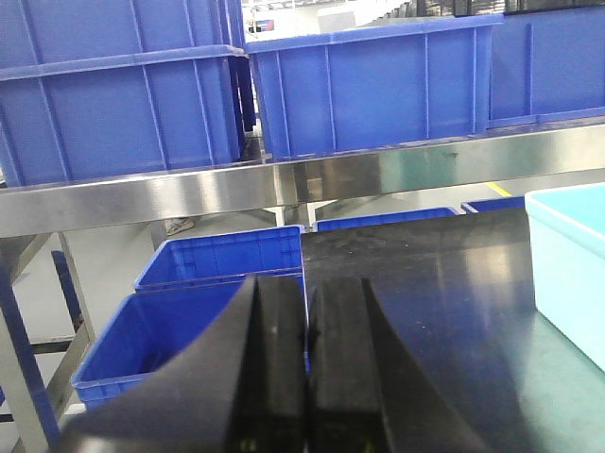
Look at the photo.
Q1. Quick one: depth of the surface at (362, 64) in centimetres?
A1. 64.7 cm.

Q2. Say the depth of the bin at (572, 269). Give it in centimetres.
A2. 33.4 cm.

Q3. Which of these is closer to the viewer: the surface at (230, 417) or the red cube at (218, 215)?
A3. I'd need a view that shows the red cube, and this one doesn't.

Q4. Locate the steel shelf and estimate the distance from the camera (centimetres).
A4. (236, 193), 62.9 cm

